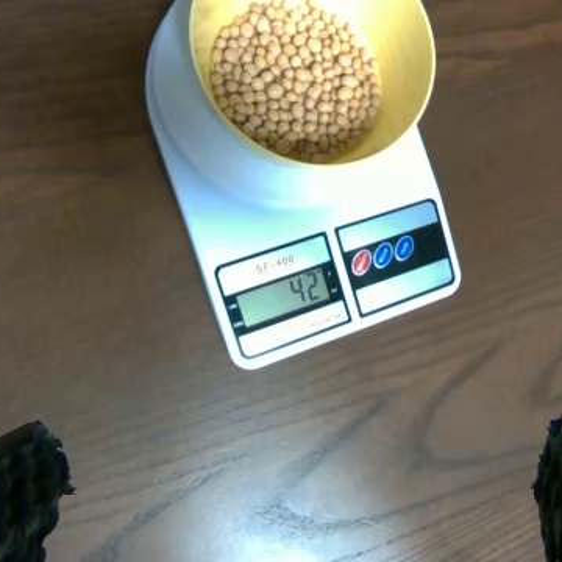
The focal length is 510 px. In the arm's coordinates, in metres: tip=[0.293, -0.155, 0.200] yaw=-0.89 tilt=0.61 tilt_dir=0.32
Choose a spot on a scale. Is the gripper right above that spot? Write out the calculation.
Scale: at (323, 244)
Where the gripper would land: (218, 377)
Error right in the picture: about 0.056 m
Error up in the picture: about 0.077 m
Picture right, in the arm's axes = (cos(yaw), sin(yaw)) = (cos(-0.89), sin(-0.89)) = (0.629, -0.777)
Picture up, in the arm's axes = (-sin(yaw), cos(yaw)) = (0.777, 0.629)
Move = error right * picture right + error up * picture up = 0.056 * (0.629, -0.777) + 0.077 * (0.777, 0.629) = (0.095, 0.005) m
Goal = tip + move = (0.293, -0.155) + (0.095, 0.005) = (0.388, -0.150) m
Length of the move = sqrt(0.095^2 + 0.005^2) = 0.095 m
Lined up (within 0.02 m)? 0.095 >= 0.02, so no
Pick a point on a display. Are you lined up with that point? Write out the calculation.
Display: at (298, 291)
Where the gripper would land: (218, 377)
Error right in the picture: about 0.042 m
Error up in the picture: about 0.051 m
Picture right, in the arm's axes = (cos(yaw), sin(yaw)) = (cos(-0.89), sin(-0.89)) = (0.629, -0.777)
Picture up, in the arm's axes = (-sin(yaw), cos(yaw)) = (0.777, 0.629)
Move = error right * picture right + error up * picture up = 0.042 * (0.629, -0.777) + 0.051 * (0.777, 0.629) = (0.066, -0.001) m
Goal = tip + move = (0.293, -0.155) + (0.066, -0.001) = (0.359, -0.156) m
Length of the move = sqrt(0.066^2 + (-0.001)^2) = 0.066 m
Lined up (within 0.02 m)? 0.066 >= 0.02, so no
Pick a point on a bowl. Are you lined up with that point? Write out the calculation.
Bowl: at (403, 52)
Where the gripper would land: (218, 377)
Error right in the picture: about 0.086 m
Error up in the picture: about 0.173 m
Picture right, in the arm's axes = (cos(yaw), sin(yaw)) = (cos(-0.89), sin(-0.89)) = (0.629, -0.777)
Picture up, in the arm's axes = (-sin(yaw), cos(yaw)) = (0.777, 0.629)
Move = error right * picture right + error up * picture up = 0.086 * (0.629, -0.777) + 0.173 * (0.777, 0.629) = (0.189, 0.042) m
Goal = tip + move = (0.293, -0.155) + (0.189, 0.042) = (0.482, -0.113) m
Length of the move = sqrt(0.189^2 + 0.042^2) = 0.194 m
Lined up (within 0.02 m)? 0.194 >= 0.02, so no
